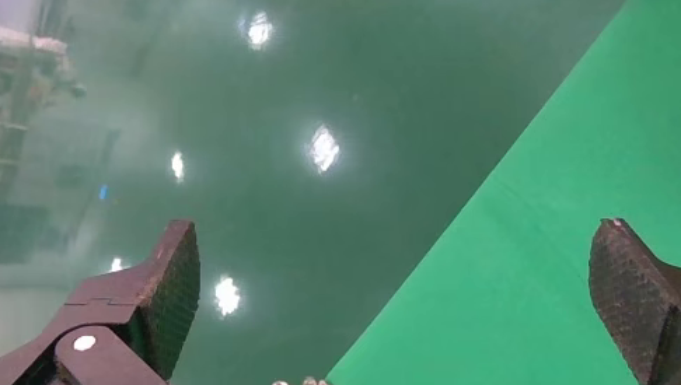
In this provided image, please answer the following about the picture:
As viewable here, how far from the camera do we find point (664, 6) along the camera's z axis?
1.082 ft

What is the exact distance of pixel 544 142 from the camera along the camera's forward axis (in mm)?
375

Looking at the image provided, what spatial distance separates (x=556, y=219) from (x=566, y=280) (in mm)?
37

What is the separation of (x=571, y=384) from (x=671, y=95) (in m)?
0.17

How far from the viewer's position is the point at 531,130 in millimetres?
384

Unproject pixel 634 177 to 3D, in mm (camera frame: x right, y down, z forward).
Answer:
(161, -8, 330)

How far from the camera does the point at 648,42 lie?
334 millimetres

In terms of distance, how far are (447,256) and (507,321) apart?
0.212 feet

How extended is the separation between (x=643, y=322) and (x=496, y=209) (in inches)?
10.79

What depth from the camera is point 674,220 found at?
311mm

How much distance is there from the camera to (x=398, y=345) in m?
0.45

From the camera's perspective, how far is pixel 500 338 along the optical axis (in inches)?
15.10

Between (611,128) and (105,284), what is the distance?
0.991 feet

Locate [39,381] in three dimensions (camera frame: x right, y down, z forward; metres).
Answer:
(-0.051, 0.032, 0.104)

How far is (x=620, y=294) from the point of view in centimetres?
13.9

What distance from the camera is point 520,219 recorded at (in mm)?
381

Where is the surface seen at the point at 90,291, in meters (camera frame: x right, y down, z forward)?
(-0.051, 0.020, 0.125)
